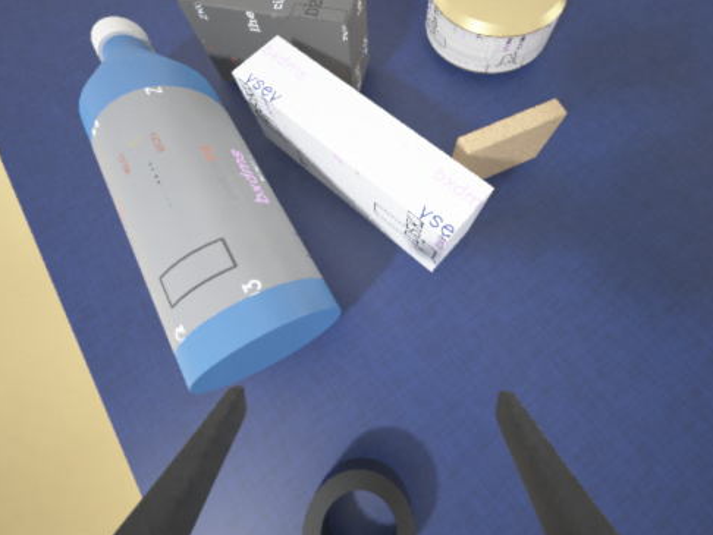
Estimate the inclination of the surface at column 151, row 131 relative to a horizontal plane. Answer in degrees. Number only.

6

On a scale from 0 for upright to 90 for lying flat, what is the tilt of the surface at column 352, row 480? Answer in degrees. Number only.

90

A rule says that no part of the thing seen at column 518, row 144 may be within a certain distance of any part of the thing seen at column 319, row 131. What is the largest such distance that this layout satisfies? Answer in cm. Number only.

1.5

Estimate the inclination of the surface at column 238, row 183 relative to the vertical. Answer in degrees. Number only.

45

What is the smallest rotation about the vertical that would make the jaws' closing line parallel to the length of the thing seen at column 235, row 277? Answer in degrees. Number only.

58

